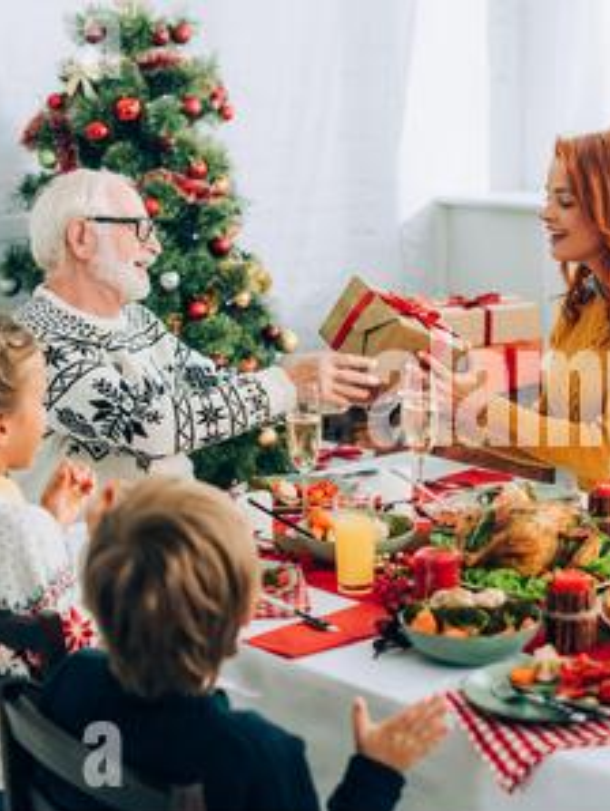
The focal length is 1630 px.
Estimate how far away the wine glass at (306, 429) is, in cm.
269.7
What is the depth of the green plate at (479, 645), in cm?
207.0
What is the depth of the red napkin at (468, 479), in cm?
303.1
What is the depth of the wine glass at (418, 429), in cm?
271.3
